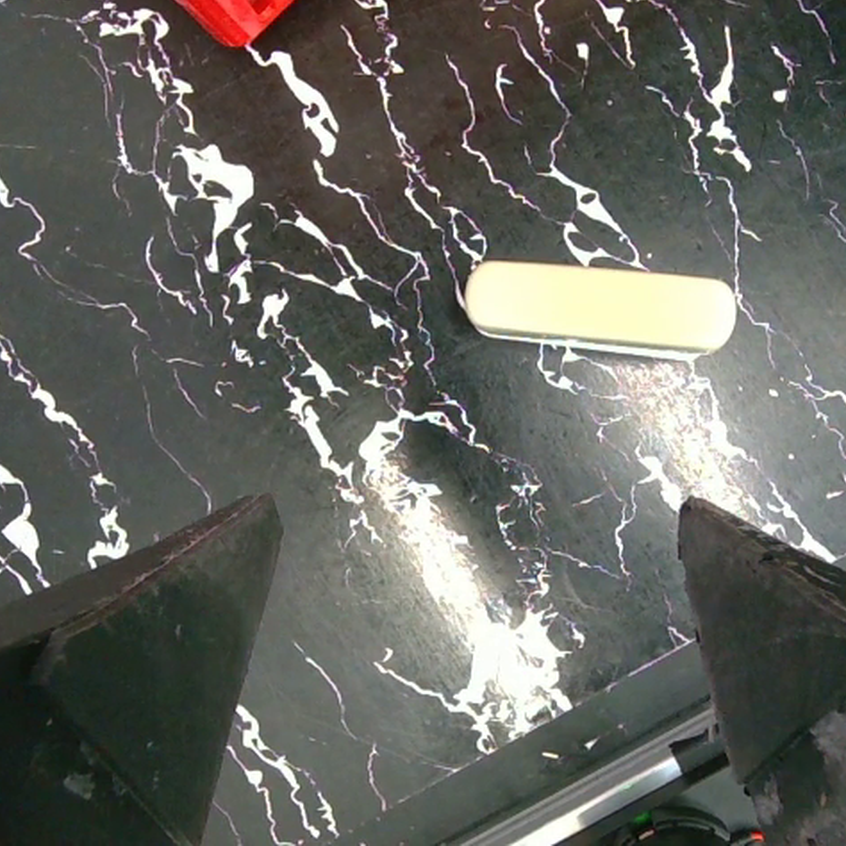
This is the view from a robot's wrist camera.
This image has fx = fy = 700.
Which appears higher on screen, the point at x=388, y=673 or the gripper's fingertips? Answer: The gripper's fingertips
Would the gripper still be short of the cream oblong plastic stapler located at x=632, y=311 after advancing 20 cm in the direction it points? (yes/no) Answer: No
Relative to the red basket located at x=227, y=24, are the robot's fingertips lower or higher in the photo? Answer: Lower
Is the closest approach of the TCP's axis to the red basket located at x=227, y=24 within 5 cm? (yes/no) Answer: No
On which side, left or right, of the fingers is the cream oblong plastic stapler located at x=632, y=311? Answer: Right
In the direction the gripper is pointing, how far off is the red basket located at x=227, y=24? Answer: 22.1 cm
